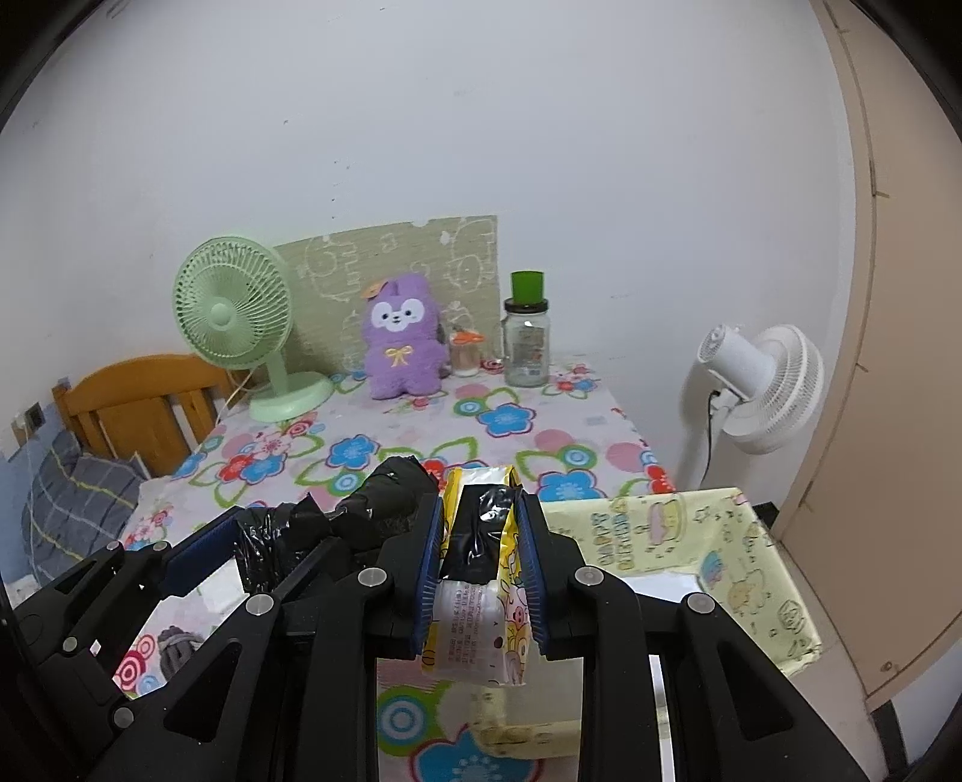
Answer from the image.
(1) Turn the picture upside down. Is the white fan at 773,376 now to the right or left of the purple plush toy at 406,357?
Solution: left
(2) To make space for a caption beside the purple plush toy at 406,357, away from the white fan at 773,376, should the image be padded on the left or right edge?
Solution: left
